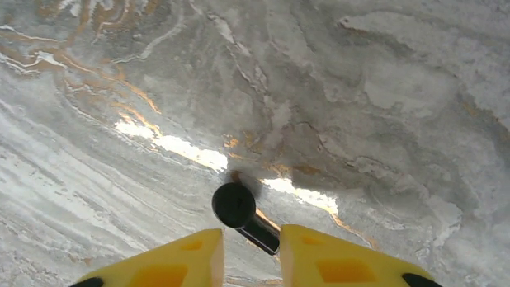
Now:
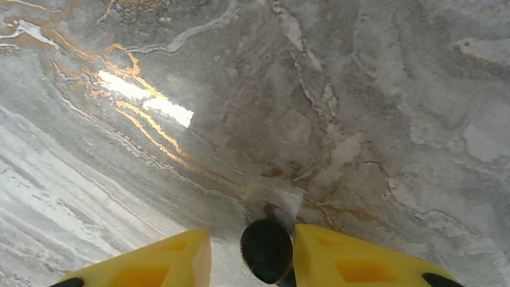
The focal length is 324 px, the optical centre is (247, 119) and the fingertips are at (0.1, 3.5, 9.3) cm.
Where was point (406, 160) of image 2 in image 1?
[328, 116]
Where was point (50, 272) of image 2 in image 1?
[72, 262]
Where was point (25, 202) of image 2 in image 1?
[49, 199]
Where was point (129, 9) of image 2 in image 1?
[112, 32]
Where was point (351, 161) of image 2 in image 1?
[287, 124]
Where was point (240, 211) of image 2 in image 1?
[213, 180]
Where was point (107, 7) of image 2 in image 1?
[97, 32]
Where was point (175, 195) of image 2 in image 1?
[162, 174]
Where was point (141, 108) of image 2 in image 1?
[128, 105]
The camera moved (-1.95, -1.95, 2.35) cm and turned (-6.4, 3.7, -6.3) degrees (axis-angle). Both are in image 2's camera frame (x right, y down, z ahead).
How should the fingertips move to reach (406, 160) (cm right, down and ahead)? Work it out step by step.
Same point in image 1: (328, 116)
Lens distortion: small
With the camera's turn undone = (328, 116) rotated by (6.4, -3.7, 6.3) degrees = (308, 88)
Shift in x = 308 - 406 = -98 px
Pixels from centre = 308 - 247 = 61 px
Depth = (focal length * move right - pixels from centre * move ahead) / shift = (324 * (-1.95) - 61 * 2.35) / (-98) = (-631.8 - 143.35) / (-98) = -775.15 / (-98) = 7.9 cm
Right of the camera = (x - centre x) * depth / focal length = (406 - 247) * 7.9 / 324 = 3.9 cm
Down from the camera = (y - centre y) * depth / focal length = (160 - 119) * 7.9 / 324 = 1.0 cm
From the fingertips = (right, down, depth) - fingertips = (3.9, 1.0, 7.9) - (0.1, 3.5, 9.3) = (3.8, -2.5, -1.4) cm
If I closed now, would that point be between the fingertips? no
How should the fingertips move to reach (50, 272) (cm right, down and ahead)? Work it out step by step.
Same point in image 1: (72, 262)
Lens distortion: small
With the camera's turn undone = (72, 262) rotated by (6.4, -3.7, 6.3) degrees = (39, 204)
Shift in y = 204 - 272 = -68 px
Pixels from centre = 204 - 119 = 85 px
Depth = (focal length * move down - pixels from centre * move ahead) / shift = (324 * (-1.95) - 85 * 2.35) / (-68) = (-631.8 - 199.75) / (-68) = -831.55 / (-68) = 12.2 cm
Right of the camera: about -7.5 cm
Down from the camera: about 5.9 cm
From the fingertips = (right, down, depth) - fingertips = (-7.5, 5.9, 12.2) - (0.1, 3.5, 9.3) = (-7.6, 2.4, 2.9) cm
If I closed now, would that point be between the fingertips? no
